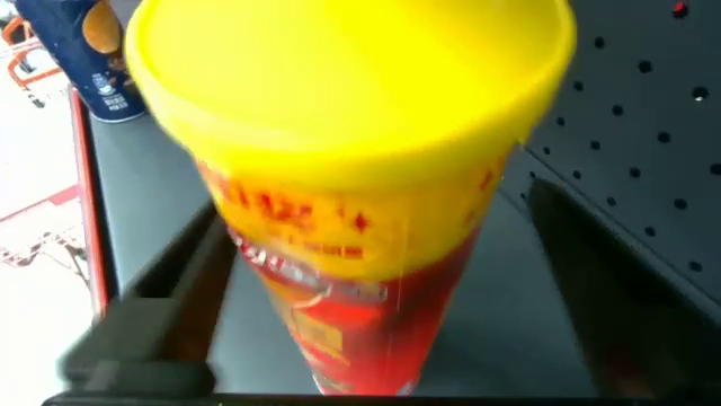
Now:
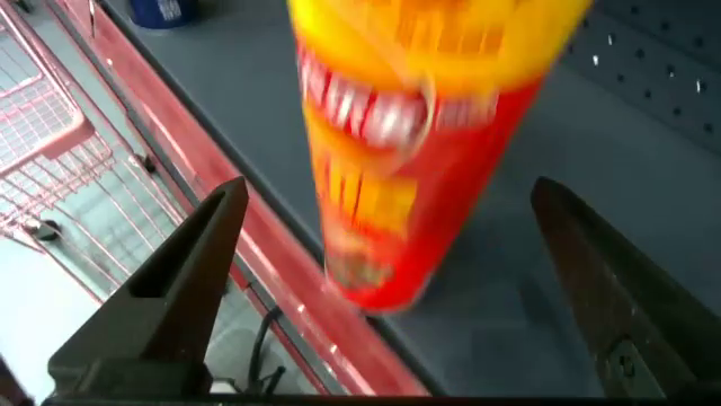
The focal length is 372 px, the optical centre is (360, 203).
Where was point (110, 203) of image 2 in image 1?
hidden
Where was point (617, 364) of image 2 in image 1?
on the gripper
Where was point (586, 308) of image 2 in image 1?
on the gripper
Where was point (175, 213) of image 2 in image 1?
hidden
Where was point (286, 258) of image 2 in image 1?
hidden
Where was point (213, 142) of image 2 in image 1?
[94, 238]
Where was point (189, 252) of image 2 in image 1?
on the gripper
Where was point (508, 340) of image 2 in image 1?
out of view
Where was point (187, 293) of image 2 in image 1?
on the gripper
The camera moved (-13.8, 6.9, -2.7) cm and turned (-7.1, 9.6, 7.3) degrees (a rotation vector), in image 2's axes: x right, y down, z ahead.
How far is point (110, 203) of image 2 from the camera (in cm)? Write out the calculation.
Match in image 1: hidden, so can't triangulate
Depth ≈ 122.7 cm
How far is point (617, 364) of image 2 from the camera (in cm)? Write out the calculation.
Match in image 1: it moves with the camera, so can't triangulate
Depth ≈ 8.1 cm
